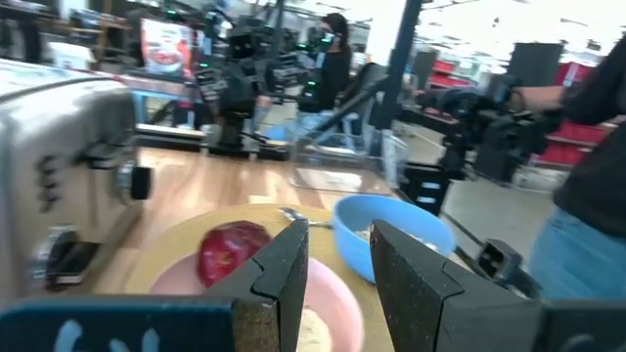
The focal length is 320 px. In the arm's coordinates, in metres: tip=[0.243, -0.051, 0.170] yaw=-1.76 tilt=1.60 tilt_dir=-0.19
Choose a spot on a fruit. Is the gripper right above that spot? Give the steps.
Fruit: pixel (233, 248)
Spot straight below the gripper: below the image
Gap right in the image ≈ -0.066 m
Gap up in the image ≈ 0.155 m
Image right, in the arm's axes = (cos(yaw), sin(yaw)) = (cos(-1.76), sin(-1.76)) = (-0.188, -0.982)
Image up, in the arm's axes = (-sin(yaw), cos(yaw)) = (0.982, -0.188)
Move = gap right × image right + gap up × image up = -0.066 × (-0.188, -0.982) + 0.155 × (0.982, -0.188) = (0.165, 0.036) m
Target = tip + move = (0.243, -0.051) + (0.165, 0.036) = (0.408, -0.015) m
Length of the move = √(0.165² + 0.036²) = 0.169 m
Lined up (within 0.02 m)? 0.169 ≥ 0.02, so no
